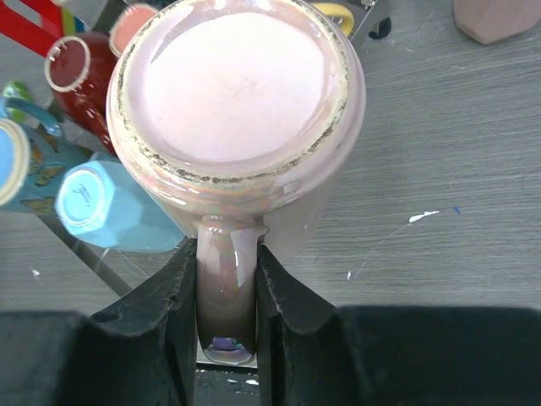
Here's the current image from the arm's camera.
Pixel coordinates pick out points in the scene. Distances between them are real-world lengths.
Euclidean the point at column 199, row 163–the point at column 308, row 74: 4.5 cm
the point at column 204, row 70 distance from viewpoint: 11.6 cm
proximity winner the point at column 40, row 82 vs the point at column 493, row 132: the point at column 493, row 132
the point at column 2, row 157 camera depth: 30.3 cm
